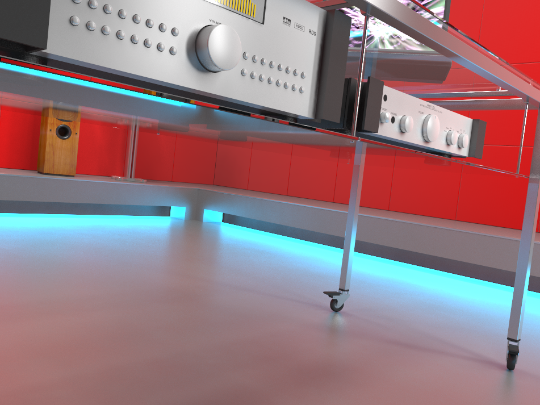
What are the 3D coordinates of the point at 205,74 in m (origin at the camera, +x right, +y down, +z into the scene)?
(-0.07, -0.14, 0.53)

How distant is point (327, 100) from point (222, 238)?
2428mm

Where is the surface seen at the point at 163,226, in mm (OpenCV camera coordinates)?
(-697, 159, 3288)

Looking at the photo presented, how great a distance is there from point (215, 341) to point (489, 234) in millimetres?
1632

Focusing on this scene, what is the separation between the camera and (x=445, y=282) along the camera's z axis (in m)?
2.38

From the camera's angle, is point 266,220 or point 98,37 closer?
point 98,37

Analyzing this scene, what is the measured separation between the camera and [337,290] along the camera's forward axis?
6.39ft

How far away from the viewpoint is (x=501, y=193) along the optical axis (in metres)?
3.10

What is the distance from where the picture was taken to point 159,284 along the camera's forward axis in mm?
1733

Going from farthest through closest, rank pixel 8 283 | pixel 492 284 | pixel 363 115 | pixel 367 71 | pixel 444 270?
pixel 444 270 > pixel 492 284 > pixel 8 283 > pixel 367 71 > pixel 363 115

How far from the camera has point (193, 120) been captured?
655mm

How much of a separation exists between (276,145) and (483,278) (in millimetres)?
1960

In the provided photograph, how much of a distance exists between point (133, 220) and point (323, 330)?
91.4 inches

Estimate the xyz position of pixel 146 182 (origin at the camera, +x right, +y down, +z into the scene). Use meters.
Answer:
(-0.93, -0.15, 3.80)

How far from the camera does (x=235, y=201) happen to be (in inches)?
142

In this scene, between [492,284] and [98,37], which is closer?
[98,37]

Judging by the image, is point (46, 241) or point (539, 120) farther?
point (46, 241)

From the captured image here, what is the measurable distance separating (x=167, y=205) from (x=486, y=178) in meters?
2.20

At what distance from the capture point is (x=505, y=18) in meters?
3.12

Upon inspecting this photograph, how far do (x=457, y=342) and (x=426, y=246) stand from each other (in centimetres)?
119

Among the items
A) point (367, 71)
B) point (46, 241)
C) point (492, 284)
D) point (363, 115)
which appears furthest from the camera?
point (492, 284)

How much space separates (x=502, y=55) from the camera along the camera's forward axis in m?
3.13

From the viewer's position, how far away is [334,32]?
655 millimetres
